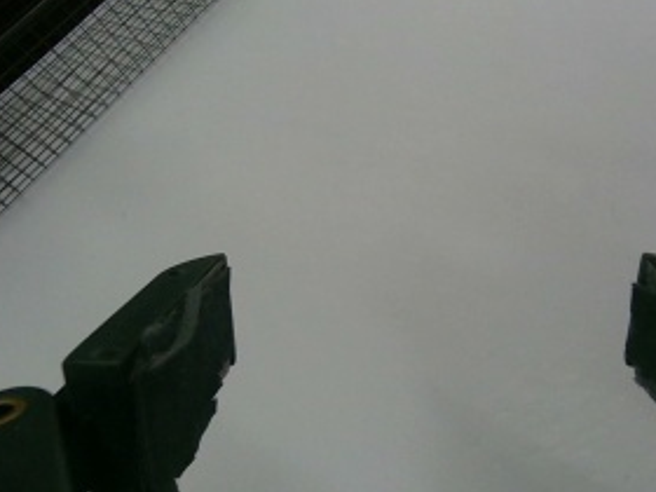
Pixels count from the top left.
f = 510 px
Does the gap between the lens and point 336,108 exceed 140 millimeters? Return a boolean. true
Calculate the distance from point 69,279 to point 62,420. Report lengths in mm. 283 millimeters
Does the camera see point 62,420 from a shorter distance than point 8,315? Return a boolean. true
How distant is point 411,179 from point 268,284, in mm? 89 millimeters
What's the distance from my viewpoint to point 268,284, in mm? 258 millimeters
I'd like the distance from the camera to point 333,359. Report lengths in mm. 221 millimeters
